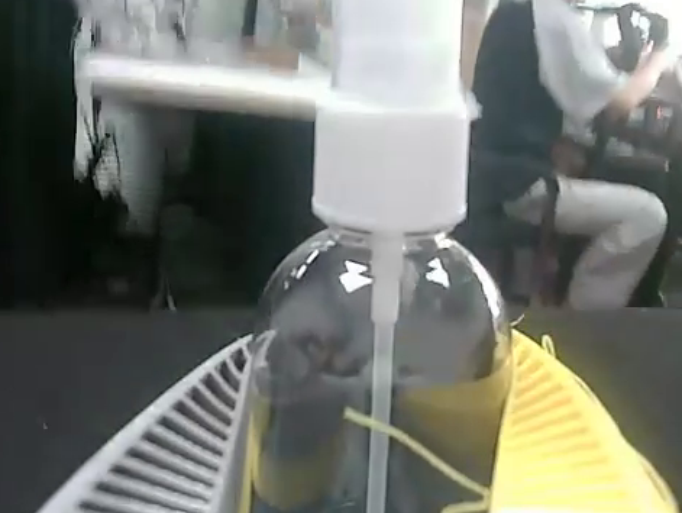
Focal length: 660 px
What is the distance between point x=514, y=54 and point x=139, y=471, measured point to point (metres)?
~1.754 m
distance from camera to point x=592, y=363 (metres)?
~0.350 m
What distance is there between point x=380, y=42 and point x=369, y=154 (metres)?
~0.015 m
